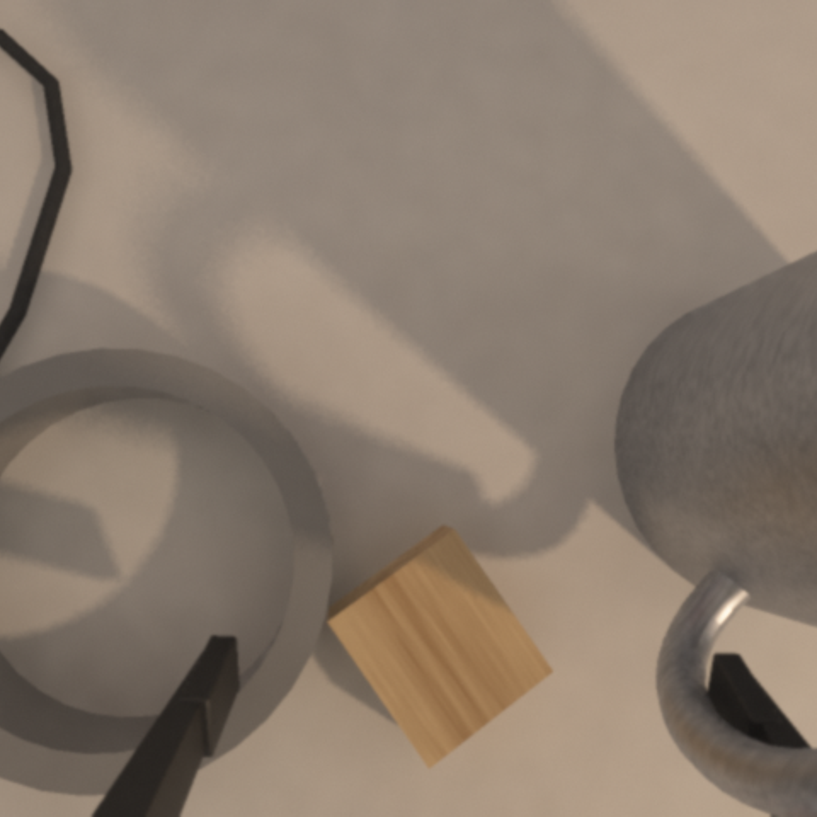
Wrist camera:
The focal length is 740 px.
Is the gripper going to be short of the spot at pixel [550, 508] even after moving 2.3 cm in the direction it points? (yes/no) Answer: yes
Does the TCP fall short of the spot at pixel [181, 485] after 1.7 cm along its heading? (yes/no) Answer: yes
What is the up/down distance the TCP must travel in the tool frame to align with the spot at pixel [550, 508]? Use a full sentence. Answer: In gripper coordinates, the vertical delta from the gripper's pointing axis to the spot at pixel [550, 508] is 1.5 cm up.
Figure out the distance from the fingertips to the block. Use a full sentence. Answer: From the fingertips, the distance to the block comes to 1.5 cm.
